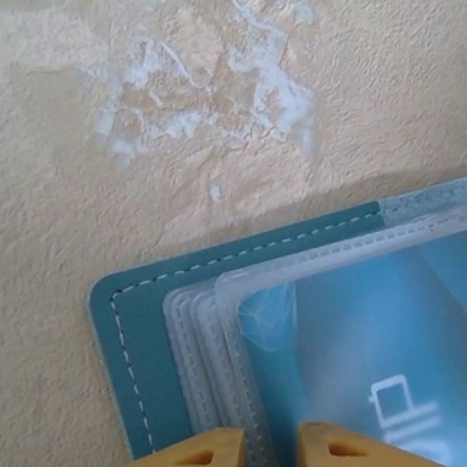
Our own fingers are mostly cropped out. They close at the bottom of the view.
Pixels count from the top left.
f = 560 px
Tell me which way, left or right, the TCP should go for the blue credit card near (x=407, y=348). Right.
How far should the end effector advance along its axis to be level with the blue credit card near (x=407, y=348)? 0.7 inches.
